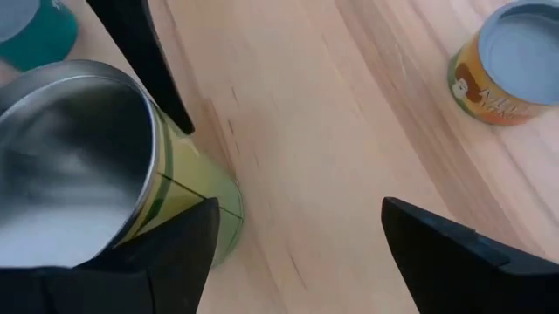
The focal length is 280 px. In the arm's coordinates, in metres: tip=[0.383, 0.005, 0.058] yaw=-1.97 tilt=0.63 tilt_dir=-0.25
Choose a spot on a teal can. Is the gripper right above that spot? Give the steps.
Teal can: pixel (37, 21)
Where the gripper would land: (306, 218)
Error right in the image ≈ -0.175 m
Error up in the image ≈ 0.127 m
Image right, in the arm's axes = (cos(yaw), sin(yaw)) = (cos(-1.97), sin(-1.97)) = (-0.389, -0.921)
Image up, in the arm's axes = (-sin(yaw), cos(yaw)) = (0.921, -0.389)
Move = error right × image right + error up × image up = -0.175 × (-0.389, -0.921) + 0.127 × (0.921, -0.389) = (0.185, 0.112) m
New position = tip + move = (0.383, 0.005) + (0.185, 0.112) = (0.568, 0.117) m
Length of the move = √(0.185² + 0.112²) = 0.216 m
Lined up (within 0.02 m)? 0.216 ≥ 0.02, so no
